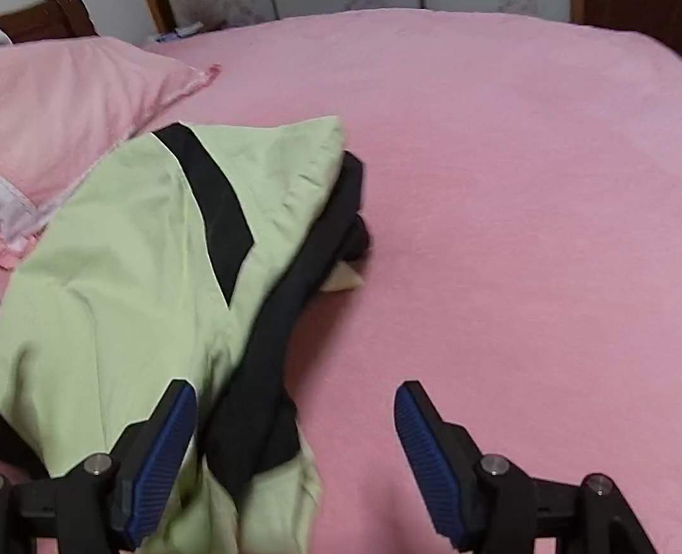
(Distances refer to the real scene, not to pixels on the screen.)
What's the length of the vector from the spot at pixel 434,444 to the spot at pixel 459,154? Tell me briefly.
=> roughly 33 cm
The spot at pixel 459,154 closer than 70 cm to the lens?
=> yes
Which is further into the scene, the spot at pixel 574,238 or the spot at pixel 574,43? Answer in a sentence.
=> The spot at pixel 574,43 lies farther out.
